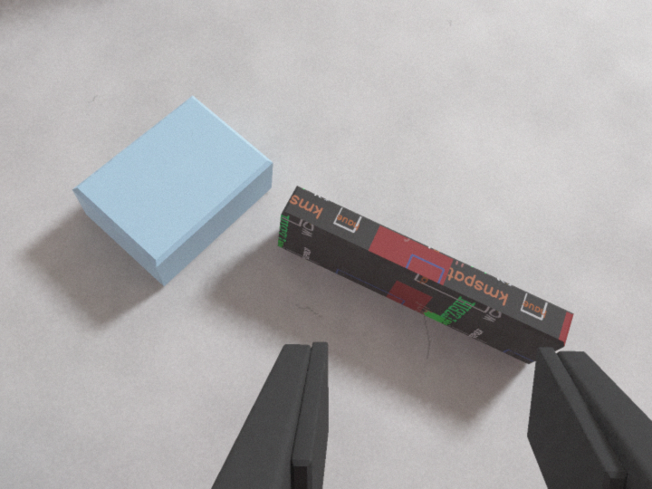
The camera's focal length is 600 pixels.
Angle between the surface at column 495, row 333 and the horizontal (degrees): 90
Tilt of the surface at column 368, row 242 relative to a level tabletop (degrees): 0
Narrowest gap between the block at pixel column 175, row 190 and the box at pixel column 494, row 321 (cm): 1.1
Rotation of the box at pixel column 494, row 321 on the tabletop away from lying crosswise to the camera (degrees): 25
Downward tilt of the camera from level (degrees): 66
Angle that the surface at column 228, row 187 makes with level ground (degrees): 1
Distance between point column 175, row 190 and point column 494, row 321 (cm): 8.8
